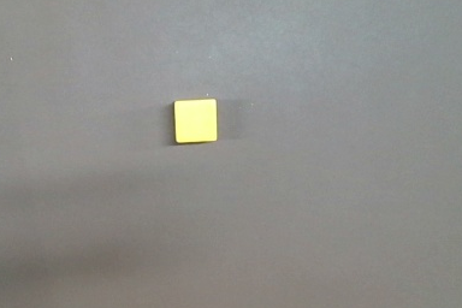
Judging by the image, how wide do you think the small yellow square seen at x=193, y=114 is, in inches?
roughly 2.1 inches
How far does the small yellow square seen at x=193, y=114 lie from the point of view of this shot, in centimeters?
It's about 58.6 centimeters away.
